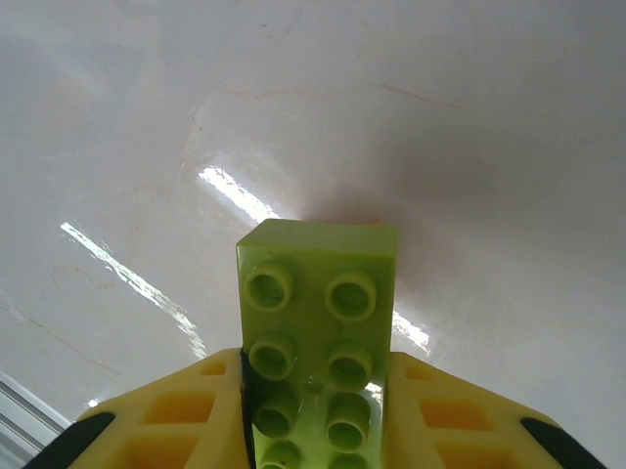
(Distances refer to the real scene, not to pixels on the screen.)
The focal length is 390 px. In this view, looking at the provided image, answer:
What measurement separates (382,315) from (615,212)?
0.290 ft

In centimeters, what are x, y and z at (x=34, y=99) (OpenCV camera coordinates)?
(-10.9, -5.4, 15.0)

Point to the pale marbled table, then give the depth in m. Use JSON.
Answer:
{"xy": [469, 147], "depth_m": 0.116}

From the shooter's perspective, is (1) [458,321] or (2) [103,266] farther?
(2) [103,266]

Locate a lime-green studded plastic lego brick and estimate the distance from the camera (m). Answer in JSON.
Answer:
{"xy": [318, 294], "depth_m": 0.075}

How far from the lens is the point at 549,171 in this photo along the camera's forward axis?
0.113 m

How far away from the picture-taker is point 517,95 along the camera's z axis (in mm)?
108

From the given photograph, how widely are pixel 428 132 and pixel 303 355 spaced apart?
7.8 centimetres

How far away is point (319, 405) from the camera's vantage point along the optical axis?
0.082 meters

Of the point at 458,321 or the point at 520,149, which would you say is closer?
the point at 520,149

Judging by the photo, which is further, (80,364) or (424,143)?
(80,364)

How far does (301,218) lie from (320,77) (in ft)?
0.157

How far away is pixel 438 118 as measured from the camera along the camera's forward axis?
0.116 meters

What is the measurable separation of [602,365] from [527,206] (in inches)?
2.53

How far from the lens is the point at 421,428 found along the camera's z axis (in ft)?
0.199

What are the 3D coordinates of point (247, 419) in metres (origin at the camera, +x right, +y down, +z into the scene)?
(-0.012, 0.034, 0.071)

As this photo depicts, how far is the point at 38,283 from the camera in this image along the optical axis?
0.189 m

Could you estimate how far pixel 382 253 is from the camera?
72 millimetres

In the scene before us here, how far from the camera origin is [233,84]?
0.128m
